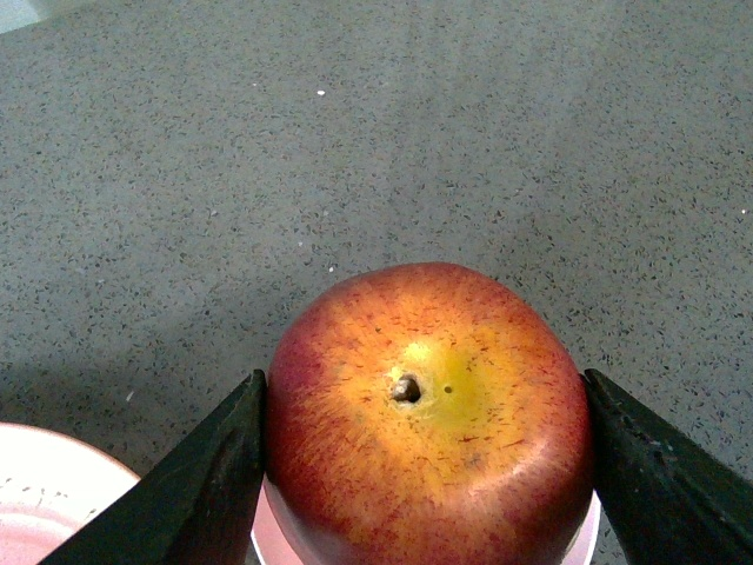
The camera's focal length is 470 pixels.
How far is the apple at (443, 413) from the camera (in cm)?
8.8
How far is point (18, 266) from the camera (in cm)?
22.8
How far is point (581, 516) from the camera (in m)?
0.085
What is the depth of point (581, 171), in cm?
27.4
